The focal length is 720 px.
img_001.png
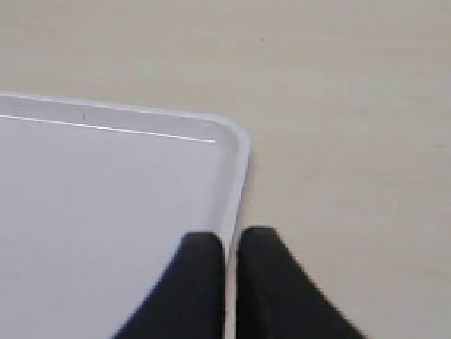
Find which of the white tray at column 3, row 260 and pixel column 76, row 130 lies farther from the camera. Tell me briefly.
Pixel column 76, row 130, by depth.
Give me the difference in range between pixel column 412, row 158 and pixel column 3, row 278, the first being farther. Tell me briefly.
by 83 mm
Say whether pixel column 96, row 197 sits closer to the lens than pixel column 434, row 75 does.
yes
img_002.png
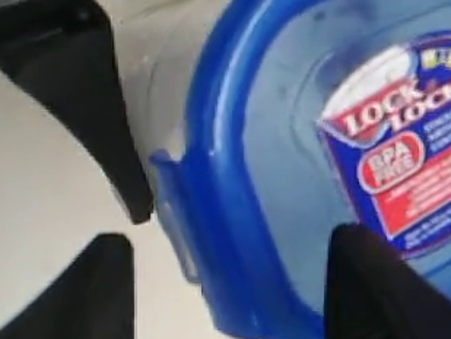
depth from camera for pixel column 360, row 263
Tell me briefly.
It's about 103 mm away.
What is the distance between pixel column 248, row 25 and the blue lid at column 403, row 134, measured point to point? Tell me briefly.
approx 38 mm
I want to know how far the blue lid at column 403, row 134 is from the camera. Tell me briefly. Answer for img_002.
Roughly 135 mm.
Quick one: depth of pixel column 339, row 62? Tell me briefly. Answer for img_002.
Roughly 128 mm.
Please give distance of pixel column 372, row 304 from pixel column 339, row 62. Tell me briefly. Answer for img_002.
That's roughly 50 mm.
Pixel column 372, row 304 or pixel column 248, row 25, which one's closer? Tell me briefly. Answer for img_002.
It looks like pixel column 372, row 304 is nearer.
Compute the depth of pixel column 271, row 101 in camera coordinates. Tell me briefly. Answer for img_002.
Around 124 mm.
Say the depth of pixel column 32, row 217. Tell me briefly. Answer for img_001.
I'd estimate 387 mm.
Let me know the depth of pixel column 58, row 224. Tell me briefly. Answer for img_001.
382 mm, roughly.
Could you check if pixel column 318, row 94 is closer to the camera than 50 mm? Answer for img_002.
no
